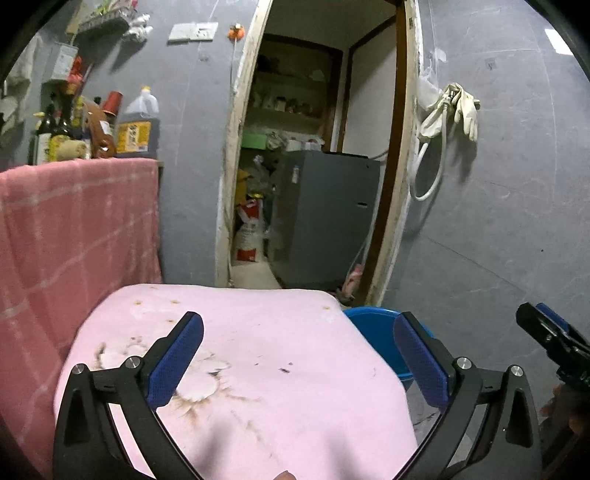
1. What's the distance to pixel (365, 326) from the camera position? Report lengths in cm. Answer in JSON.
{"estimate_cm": 59.3}
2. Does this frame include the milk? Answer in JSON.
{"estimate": false}
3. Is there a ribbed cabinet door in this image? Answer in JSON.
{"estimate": false}
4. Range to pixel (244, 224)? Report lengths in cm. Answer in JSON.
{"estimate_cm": 166.3}
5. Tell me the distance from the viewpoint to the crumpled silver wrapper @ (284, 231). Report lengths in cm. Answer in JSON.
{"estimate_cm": null}
